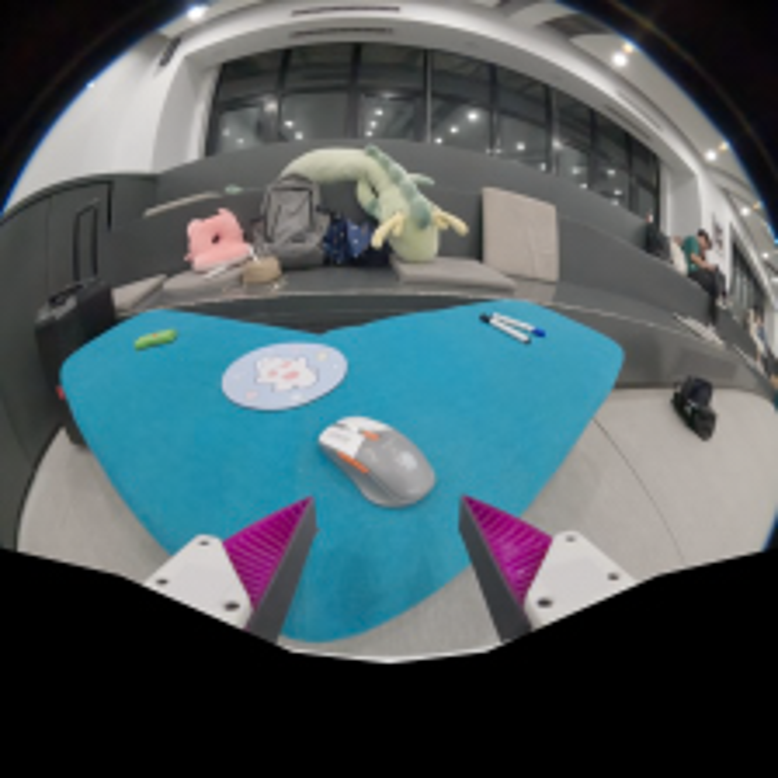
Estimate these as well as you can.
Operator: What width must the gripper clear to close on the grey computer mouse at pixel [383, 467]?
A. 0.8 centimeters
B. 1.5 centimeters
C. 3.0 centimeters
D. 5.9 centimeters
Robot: D
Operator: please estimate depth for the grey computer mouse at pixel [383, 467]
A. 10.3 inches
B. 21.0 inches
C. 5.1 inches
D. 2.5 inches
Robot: A
